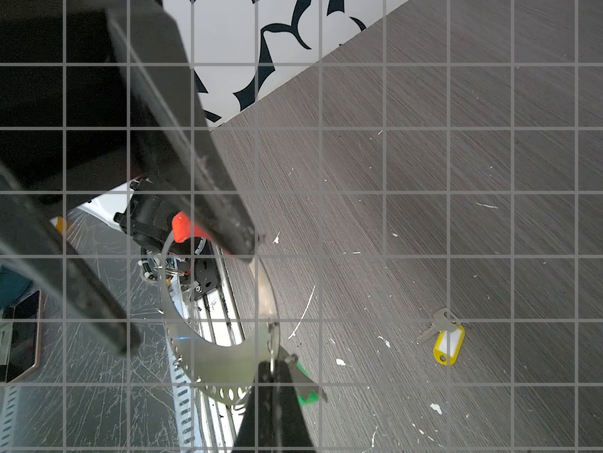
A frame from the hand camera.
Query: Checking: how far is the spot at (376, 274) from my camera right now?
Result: 36.2 cm
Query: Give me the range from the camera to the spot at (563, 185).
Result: 35.4 cm
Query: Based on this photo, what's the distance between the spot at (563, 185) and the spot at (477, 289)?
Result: 16.4 cm
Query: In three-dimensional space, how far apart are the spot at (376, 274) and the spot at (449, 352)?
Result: 11.1 cm
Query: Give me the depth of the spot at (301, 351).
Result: 34.3 cm
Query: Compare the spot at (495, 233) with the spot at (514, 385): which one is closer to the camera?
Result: The spot at (514, 385)
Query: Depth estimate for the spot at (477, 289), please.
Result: 32.9 cm
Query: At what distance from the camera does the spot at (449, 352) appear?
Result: 30.8 cm
